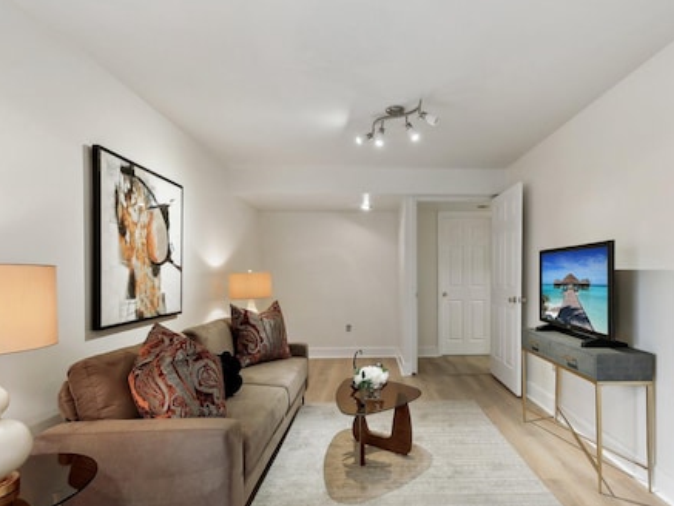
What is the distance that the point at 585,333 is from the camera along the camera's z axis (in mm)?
2411

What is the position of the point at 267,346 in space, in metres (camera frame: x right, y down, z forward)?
(-0.58, 0.81, 3.54)

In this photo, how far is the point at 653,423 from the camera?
200 cm

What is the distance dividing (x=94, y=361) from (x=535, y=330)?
108 inches

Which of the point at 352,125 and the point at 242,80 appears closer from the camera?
the point at 242,80

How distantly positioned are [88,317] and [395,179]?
3184 millimetres

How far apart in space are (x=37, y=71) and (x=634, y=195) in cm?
318

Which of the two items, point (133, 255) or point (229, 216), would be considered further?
point (229, 216)

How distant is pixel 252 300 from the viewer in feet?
14.2

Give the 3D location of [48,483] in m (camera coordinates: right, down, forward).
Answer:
(-0.91, 0.74, 1.36)

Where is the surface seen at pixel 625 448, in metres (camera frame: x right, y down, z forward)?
(1.78, 1.20, 2.24)

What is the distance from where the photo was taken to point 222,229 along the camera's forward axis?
4396 millimetres

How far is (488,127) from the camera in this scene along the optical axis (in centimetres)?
322

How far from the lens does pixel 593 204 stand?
2.70m

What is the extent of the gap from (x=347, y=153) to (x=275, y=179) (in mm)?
971

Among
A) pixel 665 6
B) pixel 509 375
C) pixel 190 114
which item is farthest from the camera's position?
pixel 509 375

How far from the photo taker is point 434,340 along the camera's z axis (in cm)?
571

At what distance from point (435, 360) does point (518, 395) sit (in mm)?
1856

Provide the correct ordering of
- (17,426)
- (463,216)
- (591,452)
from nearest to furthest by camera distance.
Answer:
(17,426) → (591,452) → (463,216)

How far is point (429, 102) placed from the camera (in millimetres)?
2807

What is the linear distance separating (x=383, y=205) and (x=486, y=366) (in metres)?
2.48

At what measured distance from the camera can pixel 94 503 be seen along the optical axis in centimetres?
166

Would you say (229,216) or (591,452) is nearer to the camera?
(591,452)
